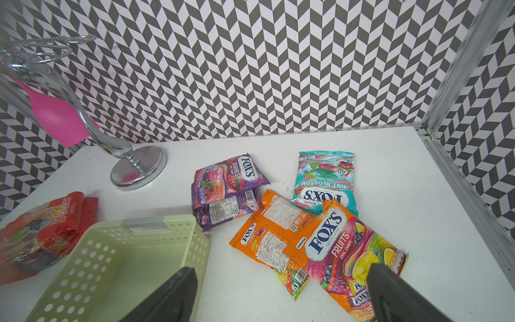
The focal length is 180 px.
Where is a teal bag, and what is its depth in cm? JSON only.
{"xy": [324, 178], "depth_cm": 39.8}
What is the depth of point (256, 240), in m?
0.34
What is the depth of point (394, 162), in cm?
43.5
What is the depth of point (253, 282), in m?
0.32
